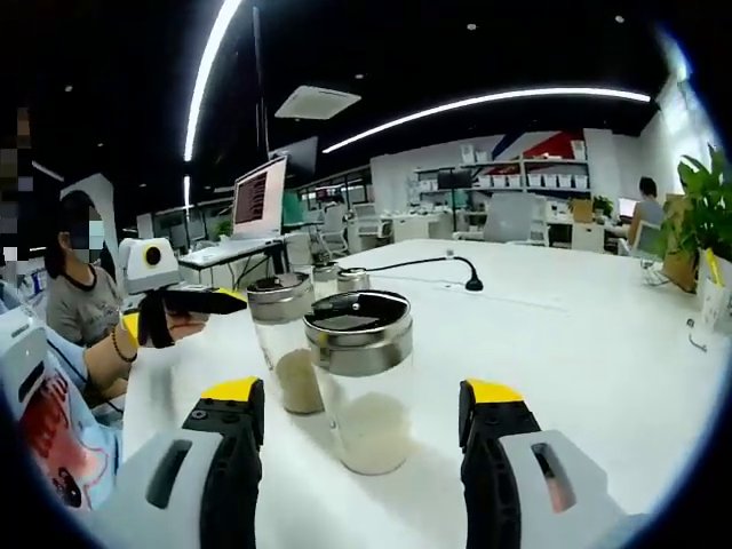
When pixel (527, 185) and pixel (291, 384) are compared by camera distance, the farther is pixel (527, 185).
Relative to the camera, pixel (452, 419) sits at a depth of 16.8 cm.
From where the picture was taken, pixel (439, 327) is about 32.8 cm away.
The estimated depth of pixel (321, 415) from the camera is 19.0 cm.
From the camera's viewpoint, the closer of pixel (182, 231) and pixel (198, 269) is pixel (198, 269).
